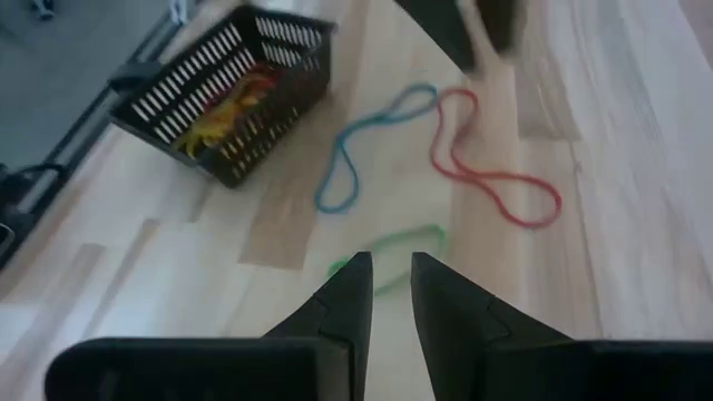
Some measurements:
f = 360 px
the black basket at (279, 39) offset from gripper (L/R):
Left 81 mm
approach-axis distance from the gripper tips to the black basket:
249 mm
vertical fingertip jog to the black basket in wrist frame:
Up 79 mm
